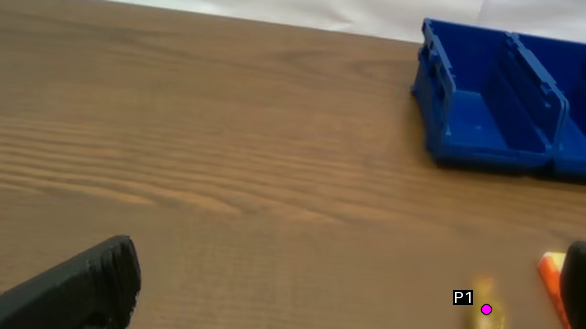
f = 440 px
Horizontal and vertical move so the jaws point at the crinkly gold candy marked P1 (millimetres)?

Needs 85 mm right and 167 mm down to point at the crinkly gold candy marked P1.

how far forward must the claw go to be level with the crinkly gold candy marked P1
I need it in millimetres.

It's 127 mm.

